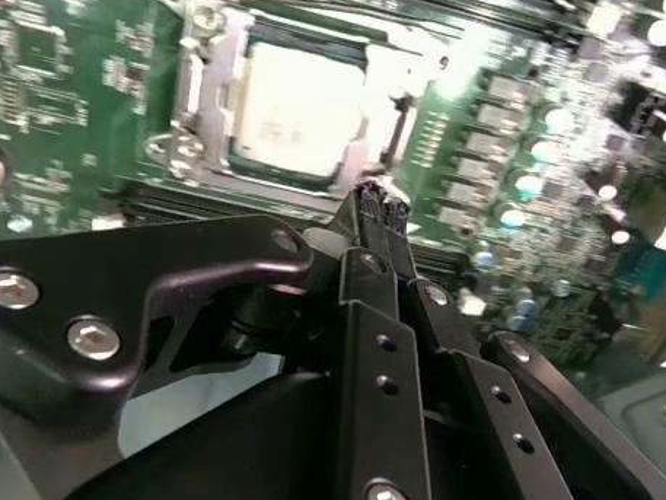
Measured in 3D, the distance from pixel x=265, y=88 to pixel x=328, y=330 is 0.12 m.
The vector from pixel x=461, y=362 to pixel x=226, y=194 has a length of 0.15 m.
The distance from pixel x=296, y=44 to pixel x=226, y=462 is 0.16 m.
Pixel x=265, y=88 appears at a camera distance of 0.20 m.
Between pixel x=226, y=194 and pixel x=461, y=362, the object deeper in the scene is pixel x=226, y=194.
